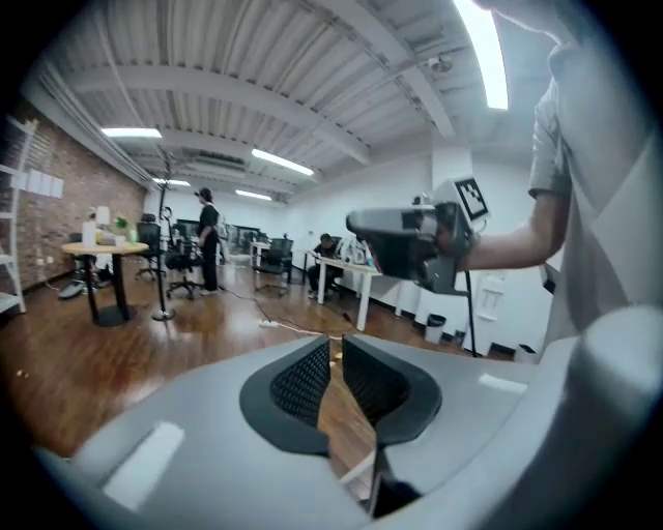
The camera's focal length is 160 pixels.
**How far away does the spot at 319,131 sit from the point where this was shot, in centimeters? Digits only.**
202.0

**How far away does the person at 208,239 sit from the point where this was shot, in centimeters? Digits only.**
191.7

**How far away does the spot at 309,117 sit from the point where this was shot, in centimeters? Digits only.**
185.5

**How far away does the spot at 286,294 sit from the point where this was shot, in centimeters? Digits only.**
272.8

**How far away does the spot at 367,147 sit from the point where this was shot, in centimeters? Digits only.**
266.7

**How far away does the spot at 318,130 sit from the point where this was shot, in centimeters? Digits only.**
199.4

